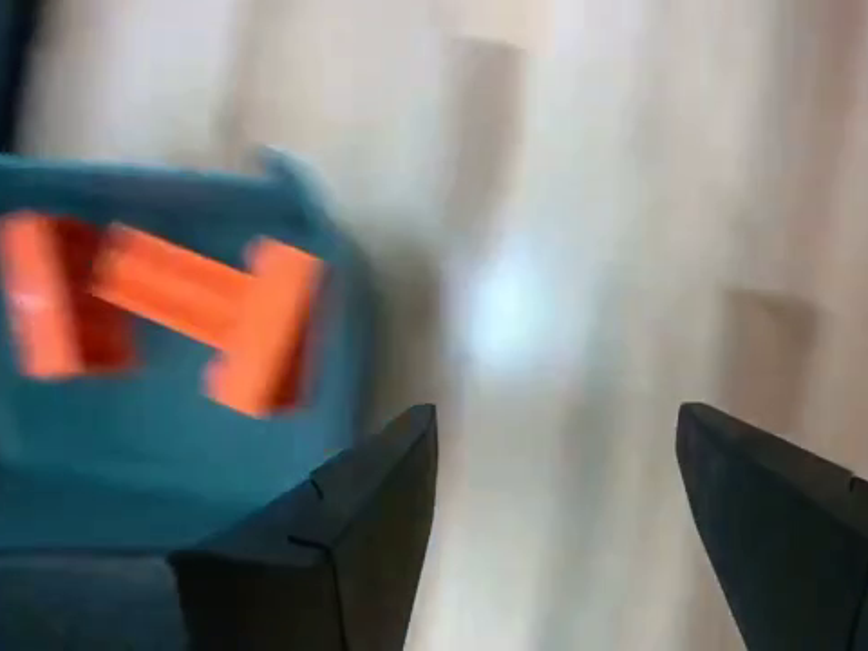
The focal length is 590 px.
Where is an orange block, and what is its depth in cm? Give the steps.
Pixel: (73, 337)
Opposite edges: (41, 213), (82, 373)
Apparent span = √((82 − 41)² + (373 − 213)²) = 165 px
True span ≈ 6.4 cm
Depth = focal length × true span / apparent span = 590 × 6.4 / 165 = 22.9 cm
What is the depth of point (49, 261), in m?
0.226
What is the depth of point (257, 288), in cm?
21.6
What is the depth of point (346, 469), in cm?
7.7
